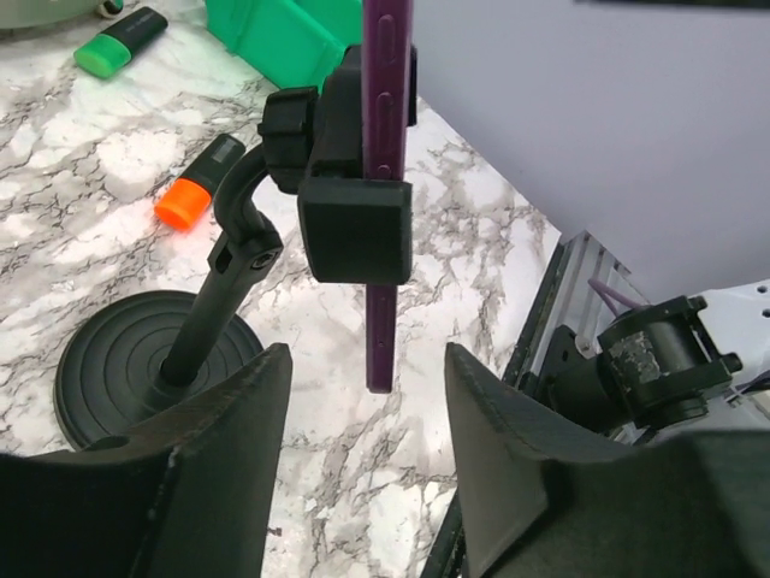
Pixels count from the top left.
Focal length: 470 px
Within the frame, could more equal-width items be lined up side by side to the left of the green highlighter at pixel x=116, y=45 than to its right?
no
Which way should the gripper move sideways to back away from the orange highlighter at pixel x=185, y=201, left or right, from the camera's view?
right
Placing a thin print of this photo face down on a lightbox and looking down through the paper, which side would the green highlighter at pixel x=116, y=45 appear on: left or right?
right
